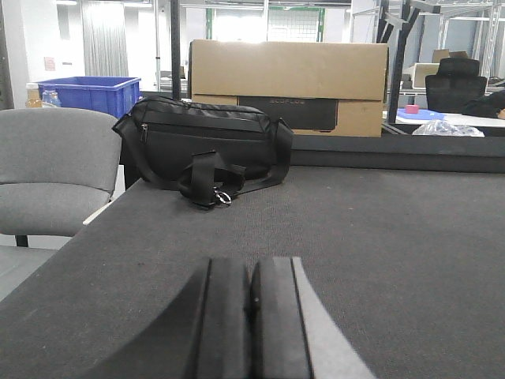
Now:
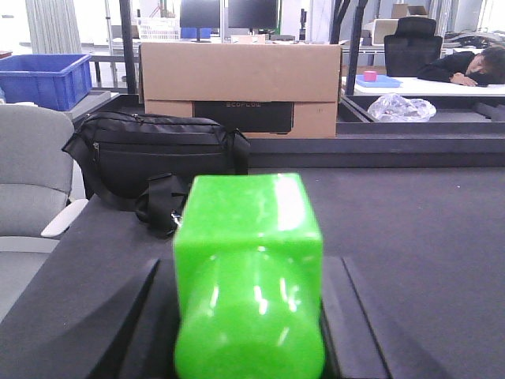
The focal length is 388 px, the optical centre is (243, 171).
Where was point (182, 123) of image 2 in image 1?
[227, 110]
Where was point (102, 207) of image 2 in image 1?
[146, 187]
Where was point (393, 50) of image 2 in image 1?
[435, 92]
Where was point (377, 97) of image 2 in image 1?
[421, 124]
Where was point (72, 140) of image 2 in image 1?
[123, 120]
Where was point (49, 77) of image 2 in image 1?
[102, 91]
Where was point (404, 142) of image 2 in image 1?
[454, 143]
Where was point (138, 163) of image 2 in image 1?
[183, 144]
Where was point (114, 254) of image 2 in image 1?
[156, 218]
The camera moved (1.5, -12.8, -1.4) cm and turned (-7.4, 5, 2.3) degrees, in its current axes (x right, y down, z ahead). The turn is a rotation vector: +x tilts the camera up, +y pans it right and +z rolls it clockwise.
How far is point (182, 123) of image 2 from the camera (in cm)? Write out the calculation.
Same point in image 1: (227, 110)
Lens distortion: small
Corrected for the turn = (227, 110) rotated by (7.4, -5, -2.3) degrees = (188, 58)
Parallax in y = 58 - 123 = -65 px
Pixels from centre = 58 - 171 = -113 px
Depth = (focal length * move down - pixels from centre * move ahead) / parallax = (388 * (-12.8) - (-113) * (-1.4)) / (-65) = (-4966.4 - 158.2) / (-65) = -5124.6 / (-65) = 78.8 cm
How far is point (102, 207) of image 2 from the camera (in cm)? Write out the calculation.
Same point in image 1: (146, 187)
Lens distortion: small
Corrected for the turn = (146, 187) rotated by (7.4, -5, -2.3) degrees = (109, 141)
Parallax in y = 141 - 207 = -66 px
Pixels from centre = 141 - 171 = -30 px
Depth = (focal length * move down - pixels from centre * move ahead) / parallax = (388 * (-12.8) - (-30) * (-1.4)) / (-66) = (-4966.4 - 42) / (-66) = -5008.4 / (-66) = 75.9 cm
